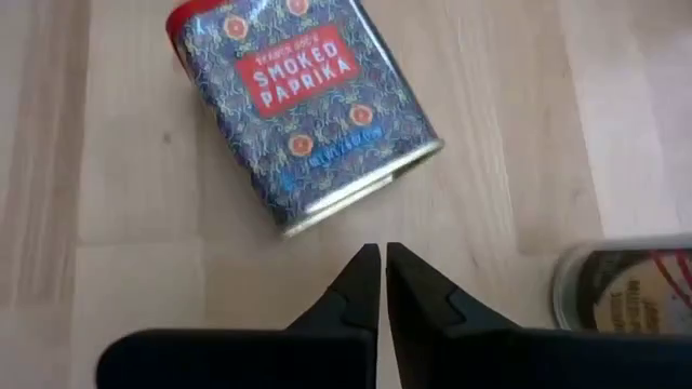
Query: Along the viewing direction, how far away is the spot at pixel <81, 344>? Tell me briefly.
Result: Estimated at 0.130 m.
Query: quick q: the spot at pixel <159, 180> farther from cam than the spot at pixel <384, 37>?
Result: no
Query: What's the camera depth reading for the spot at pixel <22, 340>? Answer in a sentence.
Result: The depth is 0.127 m.
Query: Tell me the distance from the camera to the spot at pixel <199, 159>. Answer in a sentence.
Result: It's about 0.149 m away.
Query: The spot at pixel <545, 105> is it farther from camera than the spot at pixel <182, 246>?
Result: yes
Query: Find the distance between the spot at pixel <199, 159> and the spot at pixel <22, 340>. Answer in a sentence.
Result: My estimate is 0.091 m.
